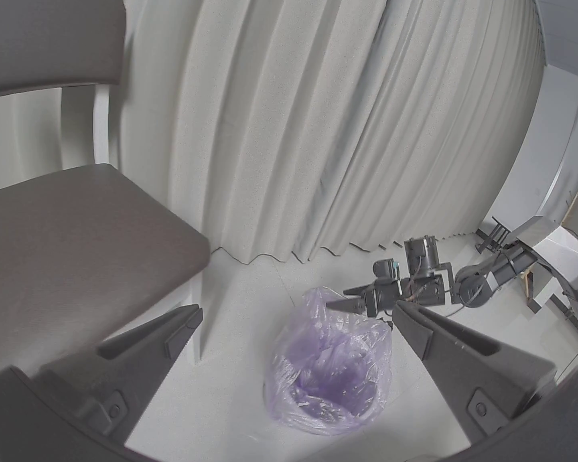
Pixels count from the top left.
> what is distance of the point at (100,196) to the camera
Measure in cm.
I'd say 26.0 cm.
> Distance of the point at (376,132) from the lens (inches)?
Maybe 29.9 in.
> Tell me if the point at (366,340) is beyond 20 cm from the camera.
Yes.
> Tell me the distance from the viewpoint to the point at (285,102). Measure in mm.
The camera is 508 mm from the point at (285,102).
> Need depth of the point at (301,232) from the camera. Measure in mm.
The depth is 907 mm.
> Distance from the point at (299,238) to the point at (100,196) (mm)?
Best guess: 761 mm.
